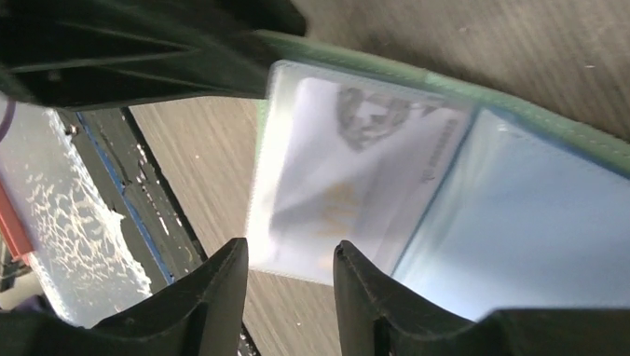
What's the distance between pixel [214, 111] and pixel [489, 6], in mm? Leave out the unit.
143

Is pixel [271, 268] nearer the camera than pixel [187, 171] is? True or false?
True

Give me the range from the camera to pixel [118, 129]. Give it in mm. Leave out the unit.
294

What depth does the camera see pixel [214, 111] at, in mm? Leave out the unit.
217

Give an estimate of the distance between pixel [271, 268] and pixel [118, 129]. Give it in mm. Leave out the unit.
195

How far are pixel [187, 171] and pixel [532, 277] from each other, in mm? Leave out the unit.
199

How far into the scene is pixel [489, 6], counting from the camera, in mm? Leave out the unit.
121

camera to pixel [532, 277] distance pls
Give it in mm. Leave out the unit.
128

